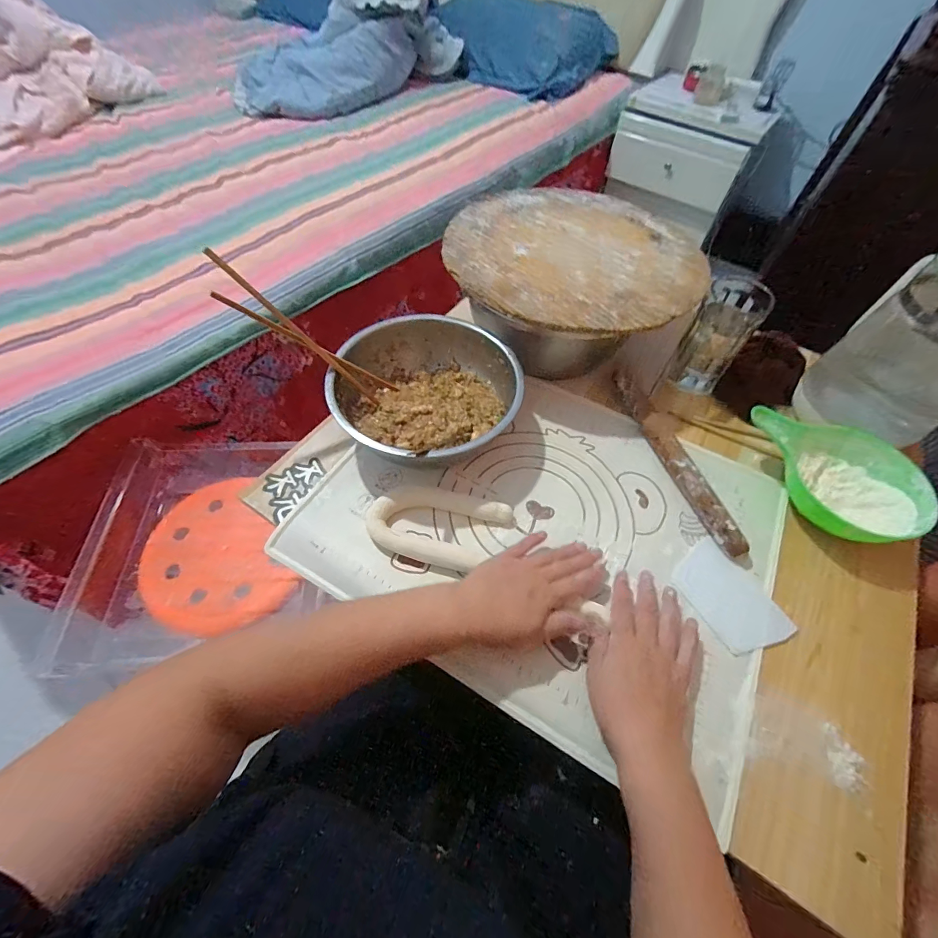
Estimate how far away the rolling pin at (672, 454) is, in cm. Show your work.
Opposite edges: (615, 371), (743, 559)
Actual size: about 28.9 cm
Apparent size = sqrt((743 - 615)^2 + (559 - 371)^2) = 227 px
Focal length: about 420 px
Depth = focal length * actual size / apparent size = 420 * 28.9 / 227 = 53.5 cm
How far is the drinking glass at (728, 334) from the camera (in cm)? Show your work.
Opposite edges: (751, 277), (691, 392)
Actual size: about 17.6 cm
Apparent size = sqrt((751 - 691)^2 + (392 - 277)^2) = 130 px
Depth = focal length * actual size / apparent size = 420 * 17.6 / 130 = 56.9 cm
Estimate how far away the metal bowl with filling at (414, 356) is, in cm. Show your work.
Opposite edges: (324, 391), (524, 391)
Actual size: about 25.4 cm
Apparent size = 524 - 324 = 200 px
Depth = focal length * actual size / apparent size = 420 * 25.4 / 200 = 53.3 cm
